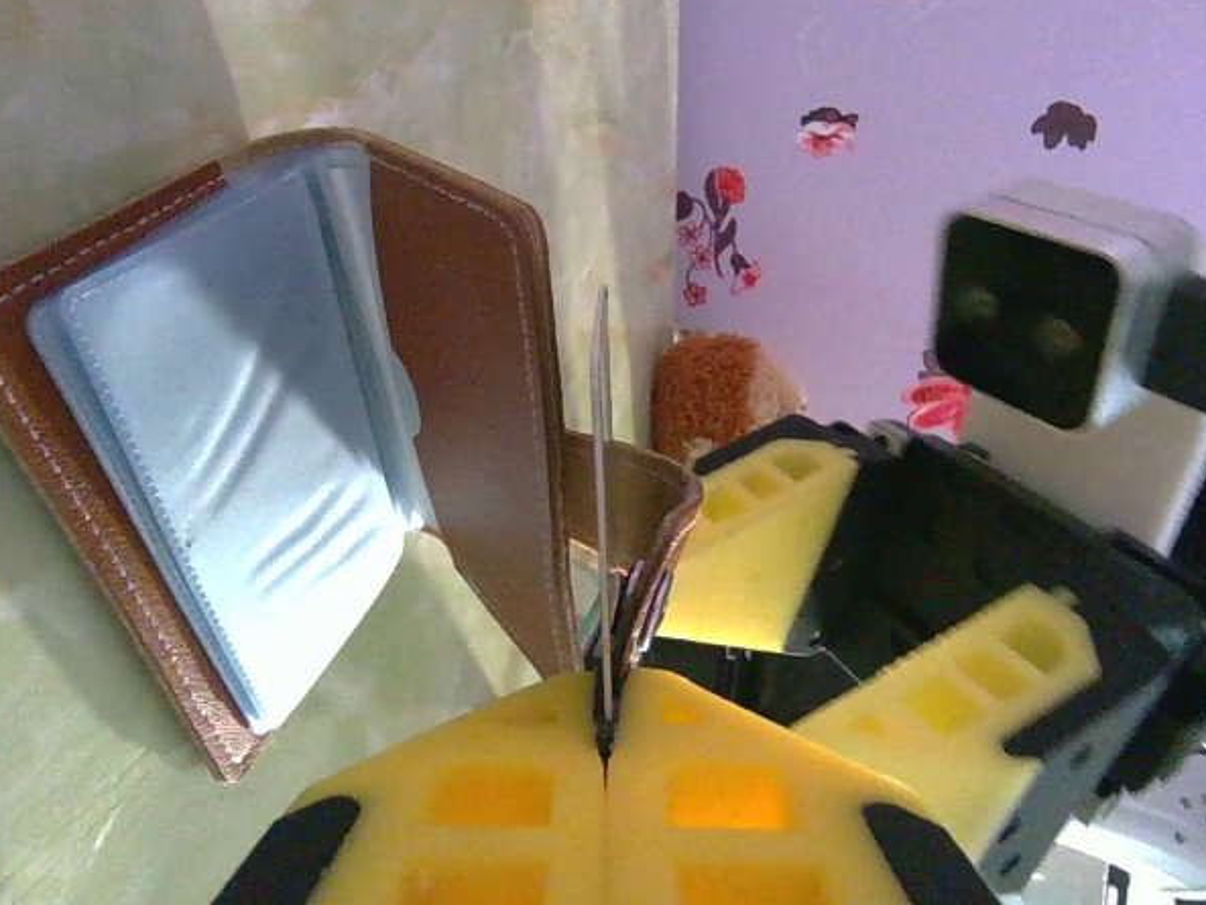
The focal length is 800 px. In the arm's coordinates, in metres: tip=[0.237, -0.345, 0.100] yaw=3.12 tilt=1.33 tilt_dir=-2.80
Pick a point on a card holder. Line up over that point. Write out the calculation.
Card holder: at (328, 299)
Going straight down, the gripper lands at: (39, 586)
Error right in the picture ≈ 0.044 m
Error up in the picture ≈ 0.042 m
Picture right, in the arm's axes = (cos(yaw), sin(yaw)) = (cos(3.12), sin(3.12)) = (-1.000, 0.022)
Picture up, in the arm's axes = (-sin(yaw), cos(yaw)) = (-0.022, -1.000)
Move = error right × picture right + error up × picture up = 0.044 × (-1.000, 0.022) + 0.042 × (-0.022, -1.000) = (-0.045, -0.041) m
Target = tip + move = (0.237, -0.345) + (-0.045, -0.041) = (0.192, -0.386) m
Distance to move = √((-0.045)² + (-0.041)²) = 0.061 m
Lined up already (within 0.02 m)? 0.061 ≥ 0.02, so no
